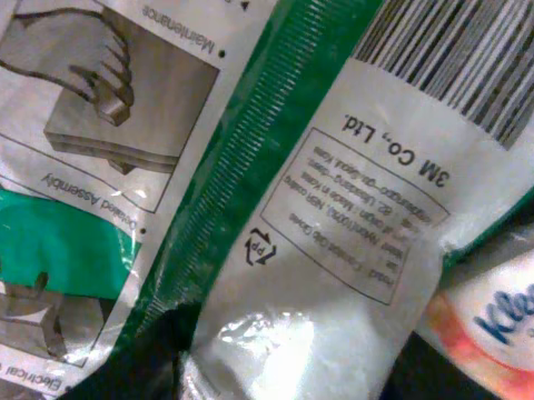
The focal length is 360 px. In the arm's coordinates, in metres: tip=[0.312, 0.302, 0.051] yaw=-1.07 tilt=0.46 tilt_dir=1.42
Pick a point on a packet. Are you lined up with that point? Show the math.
Packet: at (104, 79)
Spot straight below the gripper: (276, 328)
Offset right in the image ≈ -0.038 m
Offset up in the image ≈ 0.063 m
Image right, in the arm's axes = (cos(yaw), sin(yaw)) = (cos(-1.07), sin(-1.07)) = (0.480, -0.877)
Image up, in the arm's axes = (-sin(yaw), cos(yaw)) = (0.877, 0.480)
Move = offset right · image right + offset up · image up = -0.038 · (0.480, -0.877) + 0.063 · (0.877, 0.480) = (0.037, 0.064) m
New position = tip + move = (0.312, 0.302) + (0.037, 0.064) = (0.349, 0.366) m
Distance to move = √(0.037² + 0.064²) = 0.074 m
Lined up (within 0.02 m)? 0.074 ≥ 0.02, so no
